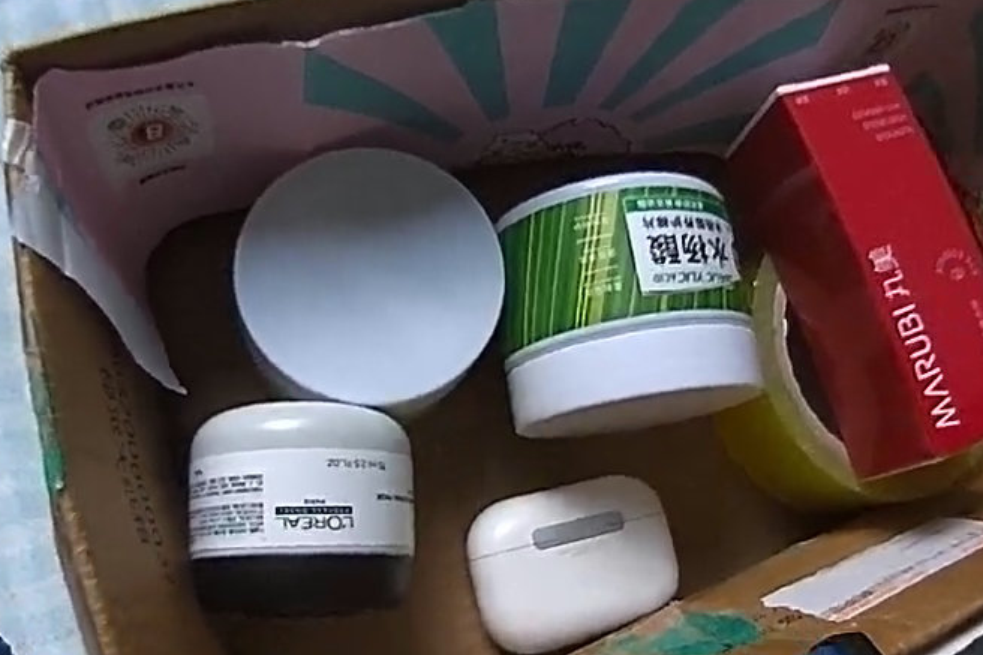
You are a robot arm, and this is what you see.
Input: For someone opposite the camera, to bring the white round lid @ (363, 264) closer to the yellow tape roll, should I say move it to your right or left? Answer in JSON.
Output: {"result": "left"}
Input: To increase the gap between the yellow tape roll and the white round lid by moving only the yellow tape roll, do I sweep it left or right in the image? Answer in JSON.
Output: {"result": "right"}
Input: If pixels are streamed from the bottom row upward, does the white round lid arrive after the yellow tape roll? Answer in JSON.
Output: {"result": "yes"}
